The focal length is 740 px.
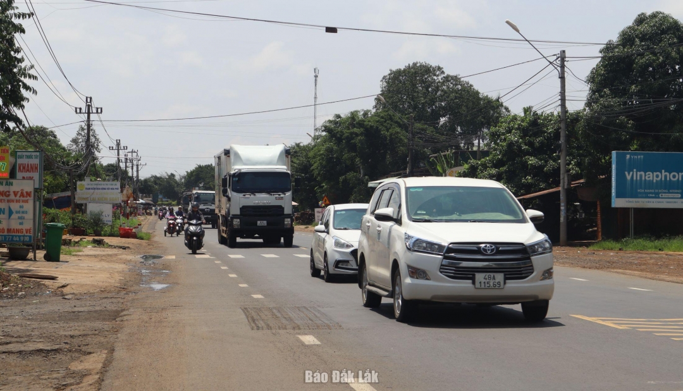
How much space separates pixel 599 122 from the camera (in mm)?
32219

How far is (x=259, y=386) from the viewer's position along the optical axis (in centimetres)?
604

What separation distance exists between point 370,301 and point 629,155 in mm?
22055

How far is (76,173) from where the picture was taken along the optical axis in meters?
53.2

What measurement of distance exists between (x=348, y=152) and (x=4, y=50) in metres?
47.0

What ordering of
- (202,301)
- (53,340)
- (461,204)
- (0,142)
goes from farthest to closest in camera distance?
(0,142) > (202,301) > (461,204) > (53,340)

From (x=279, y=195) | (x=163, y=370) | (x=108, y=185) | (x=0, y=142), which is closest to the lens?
(x=163, y=370)

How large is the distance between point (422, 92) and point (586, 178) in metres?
47.2

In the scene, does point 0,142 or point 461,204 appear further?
point 0,142

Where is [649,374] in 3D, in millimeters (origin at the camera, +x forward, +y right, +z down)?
(6406, 2678, 1552)

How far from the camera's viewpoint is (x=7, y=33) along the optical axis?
16.8 meters

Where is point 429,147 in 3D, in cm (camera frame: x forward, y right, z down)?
(6912, 827, -454)

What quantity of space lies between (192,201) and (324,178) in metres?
11.7

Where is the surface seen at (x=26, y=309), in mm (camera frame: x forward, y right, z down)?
(11234, -4803, 1739)

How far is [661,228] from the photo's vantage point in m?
31.9

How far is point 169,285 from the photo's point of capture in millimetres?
15453

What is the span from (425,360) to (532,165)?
31200 mm

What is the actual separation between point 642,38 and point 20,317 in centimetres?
2960

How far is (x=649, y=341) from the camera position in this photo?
8.02 meters

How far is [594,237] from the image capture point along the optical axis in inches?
1540

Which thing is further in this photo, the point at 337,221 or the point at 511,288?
the point at 337,221

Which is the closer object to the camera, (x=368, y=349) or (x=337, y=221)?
(x=368, y=349)

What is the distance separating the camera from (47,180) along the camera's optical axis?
6091cm
